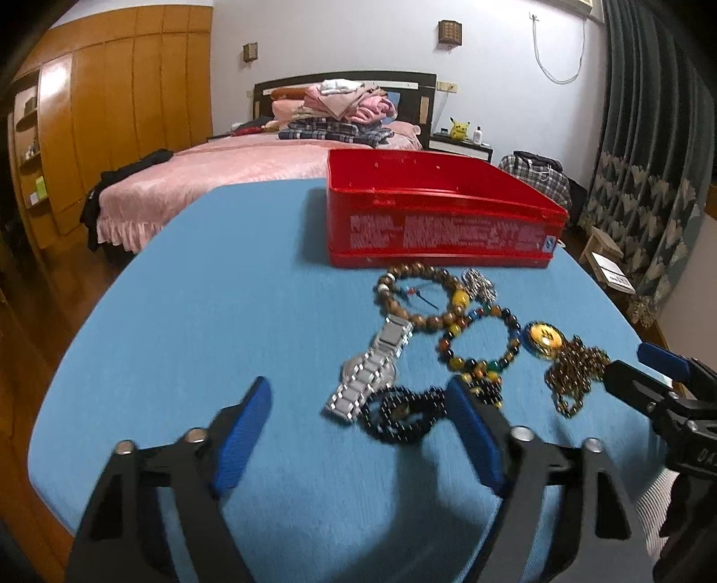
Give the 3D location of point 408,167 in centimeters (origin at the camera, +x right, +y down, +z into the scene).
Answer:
(8.0, -21.8, 39.2)

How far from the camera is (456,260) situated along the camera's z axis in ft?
0.79

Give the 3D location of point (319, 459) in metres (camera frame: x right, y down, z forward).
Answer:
(-0.019, 0.073, 0.116)

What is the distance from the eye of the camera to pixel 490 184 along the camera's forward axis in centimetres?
36.0

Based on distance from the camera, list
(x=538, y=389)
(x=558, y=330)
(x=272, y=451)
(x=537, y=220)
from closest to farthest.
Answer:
(x=272, y=451), (x=538, y=389), (x=558, y=330), (x=537, y=220)

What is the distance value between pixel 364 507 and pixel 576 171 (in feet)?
8.91

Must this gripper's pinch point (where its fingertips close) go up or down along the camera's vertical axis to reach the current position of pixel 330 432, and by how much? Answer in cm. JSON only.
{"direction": "down", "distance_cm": 2.9}

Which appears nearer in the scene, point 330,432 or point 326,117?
point 330,432

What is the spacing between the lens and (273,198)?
1.262 feet

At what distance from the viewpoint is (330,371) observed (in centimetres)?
15.7

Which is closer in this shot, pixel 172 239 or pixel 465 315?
pixel 465 315

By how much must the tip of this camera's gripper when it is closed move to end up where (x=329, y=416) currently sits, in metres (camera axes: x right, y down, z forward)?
(-0.015, 0.023, 0.005)

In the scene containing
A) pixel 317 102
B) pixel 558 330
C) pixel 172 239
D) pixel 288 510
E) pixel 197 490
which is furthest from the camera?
pixel 317 102

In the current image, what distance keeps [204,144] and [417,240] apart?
2381 millimetres

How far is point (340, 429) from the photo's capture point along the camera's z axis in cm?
13.0

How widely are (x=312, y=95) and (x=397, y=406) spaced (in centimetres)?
157.5

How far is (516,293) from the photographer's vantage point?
0.22 m

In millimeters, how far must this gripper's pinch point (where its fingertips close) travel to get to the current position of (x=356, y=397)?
13

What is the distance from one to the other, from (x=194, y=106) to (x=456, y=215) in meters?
3.82

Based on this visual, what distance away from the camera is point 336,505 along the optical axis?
3.90 inches

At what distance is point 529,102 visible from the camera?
146.0 centimetres

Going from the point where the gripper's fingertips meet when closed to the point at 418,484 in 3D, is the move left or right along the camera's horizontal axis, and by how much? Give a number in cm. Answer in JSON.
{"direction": "right", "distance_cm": 2.8}

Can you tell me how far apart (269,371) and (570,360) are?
20.2 centimetres

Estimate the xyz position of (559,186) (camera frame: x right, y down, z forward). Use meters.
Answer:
(1.583, -0.943, 1.590)

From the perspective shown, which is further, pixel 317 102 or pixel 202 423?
pixel 317 102

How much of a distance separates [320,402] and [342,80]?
1570 mm

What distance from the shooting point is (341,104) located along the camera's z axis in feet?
3.65
